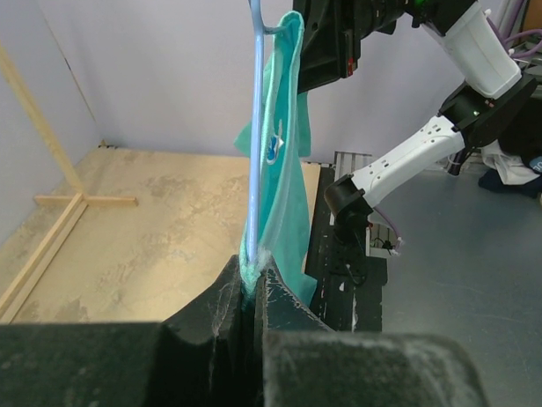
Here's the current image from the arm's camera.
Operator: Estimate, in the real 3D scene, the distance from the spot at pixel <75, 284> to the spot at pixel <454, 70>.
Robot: about 36.6 inches
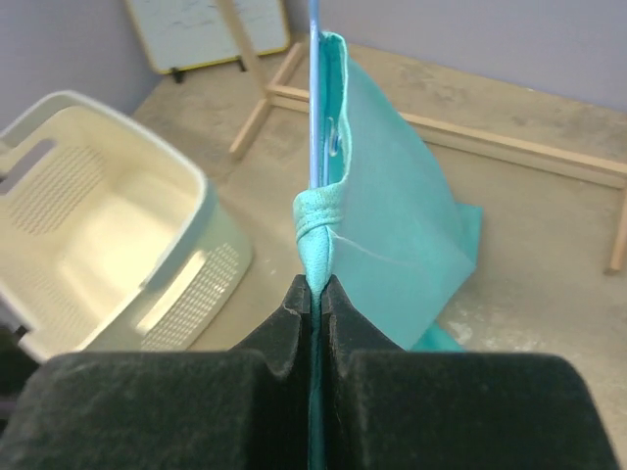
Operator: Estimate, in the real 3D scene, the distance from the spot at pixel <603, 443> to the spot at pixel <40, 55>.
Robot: about 34.6 inches
